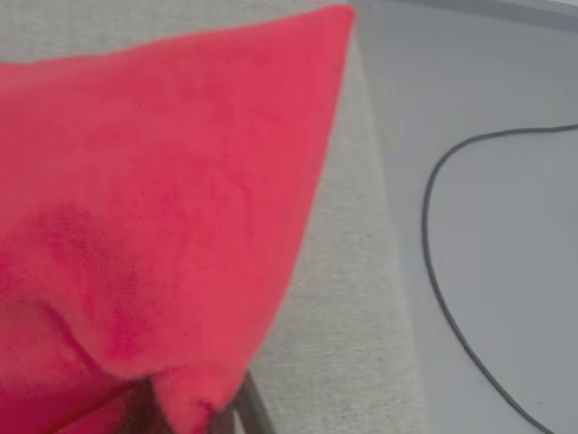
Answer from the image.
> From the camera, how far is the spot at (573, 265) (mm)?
Around 763 mm
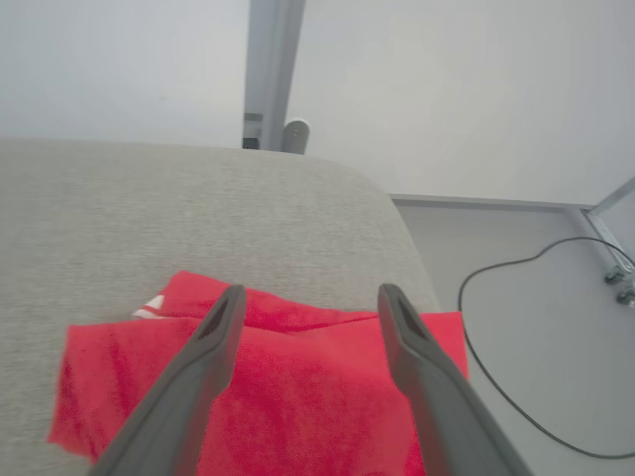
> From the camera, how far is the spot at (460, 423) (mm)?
Around 62 mm
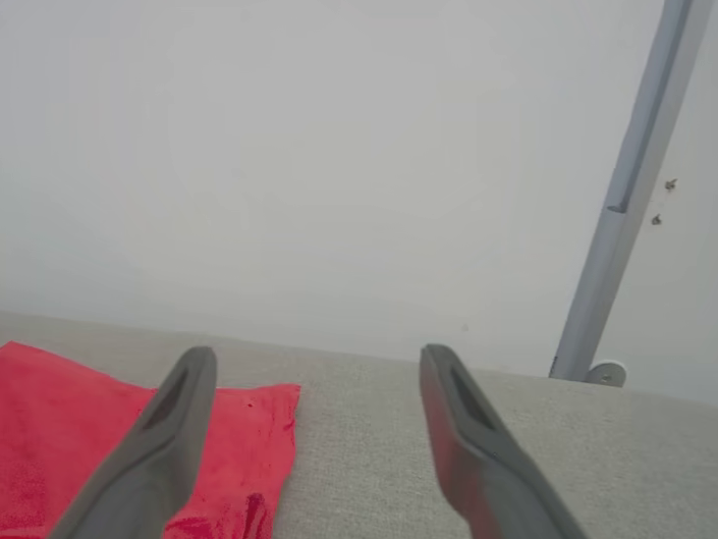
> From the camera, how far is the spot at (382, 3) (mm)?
Around 421 mm
